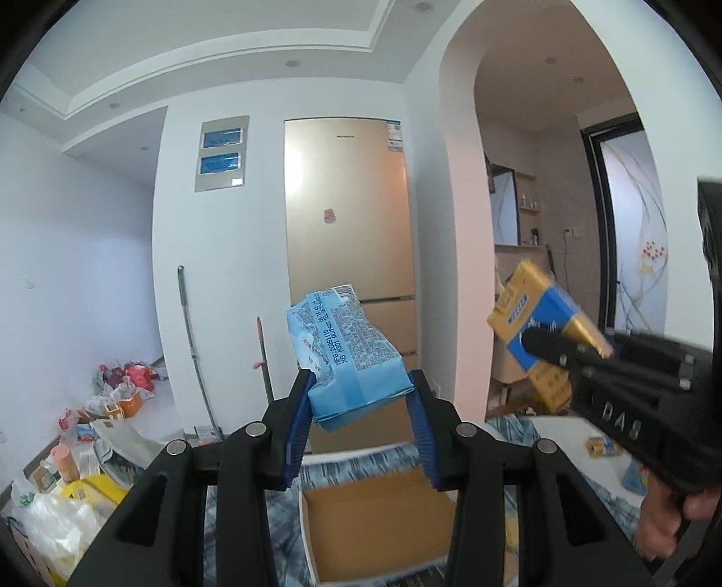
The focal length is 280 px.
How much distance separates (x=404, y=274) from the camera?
1.162 meters

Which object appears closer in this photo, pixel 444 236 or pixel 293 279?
pixel 293 279

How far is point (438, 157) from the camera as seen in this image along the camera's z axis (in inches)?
51.49

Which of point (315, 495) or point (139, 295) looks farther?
point (139, 295)

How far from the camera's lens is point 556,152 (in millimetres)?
1590

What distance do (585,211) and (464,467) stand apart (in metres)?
2.278

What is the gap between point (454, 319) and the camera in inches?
53.53

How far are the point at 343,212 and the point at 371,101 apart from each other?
110.9cm

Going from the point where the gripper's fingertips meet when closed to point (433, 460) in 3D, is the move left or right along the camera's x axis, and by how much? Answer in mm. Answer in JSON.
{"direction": "right", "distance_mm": 22}

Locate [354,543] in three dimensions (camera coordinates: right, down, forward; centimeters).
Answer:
(-0.9, 33.7, 28.3)

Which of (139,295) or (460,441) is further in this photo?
(139,295)

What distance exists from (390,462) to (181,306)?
1544 millimetres

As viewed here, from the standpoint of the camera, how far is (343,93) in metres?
1.474

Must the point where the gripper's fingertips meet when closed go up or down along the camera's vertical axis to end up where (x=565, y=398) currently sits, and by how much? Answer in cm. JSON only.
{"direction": "down", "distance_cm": 2.1}

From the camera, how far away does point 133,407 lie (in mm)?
1705

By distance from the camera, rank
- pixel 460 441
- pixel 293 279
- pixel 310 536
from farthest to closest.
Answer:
pixel 293 279 → pixel 310 536 → pixel 460 441

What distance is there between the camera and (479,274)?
1.317m

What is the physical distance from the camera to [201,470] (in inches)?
2.37

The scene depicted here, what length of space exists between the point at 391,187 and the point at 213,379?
150.9cm

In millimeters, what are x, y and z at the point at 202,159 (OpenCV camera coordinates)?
(-992, -907, 1355)

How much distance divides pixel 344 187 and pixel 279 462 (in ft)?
3.705

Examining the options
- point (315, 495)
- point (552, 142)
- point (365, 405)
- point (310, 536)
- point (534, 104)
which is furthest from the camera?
point (552, 142)

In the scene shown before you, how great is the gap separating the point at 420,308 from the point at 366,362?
169.8 cm

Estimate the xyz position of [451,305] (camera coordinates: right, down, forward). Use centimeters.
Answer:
(46.7, 0.2, 138.1)

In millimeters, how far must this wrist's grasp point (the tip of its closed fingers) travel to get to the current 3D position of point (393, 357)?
28

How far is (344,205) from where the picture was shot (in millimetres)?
1077

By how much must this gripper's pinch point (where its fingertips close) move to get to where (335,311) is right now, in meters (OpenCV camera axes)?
(-0.012, -0.032, 0.002)
